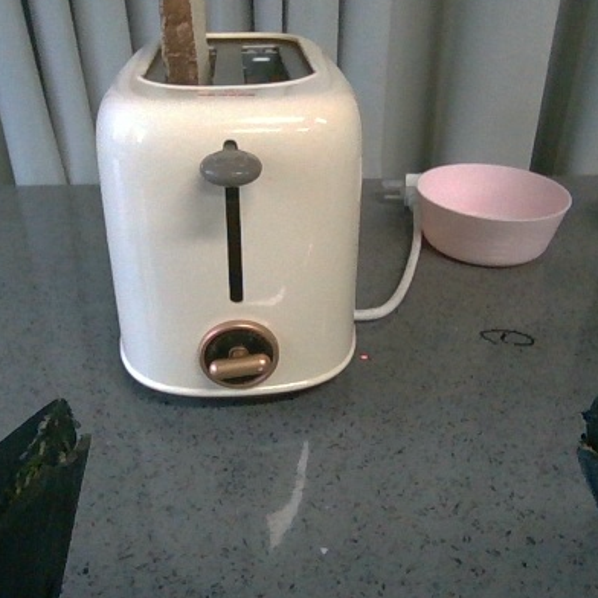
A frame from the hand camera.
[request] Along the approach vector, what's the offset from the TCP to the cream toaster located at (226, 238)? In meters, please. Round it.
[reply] about 0.16 meters
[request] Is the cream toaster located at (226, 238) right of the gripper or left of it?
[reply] left
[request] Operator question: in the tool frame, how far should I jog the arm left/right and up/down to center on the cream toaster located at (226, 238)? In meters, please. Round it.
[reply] 0.03 meters left, then 0.05 meters down
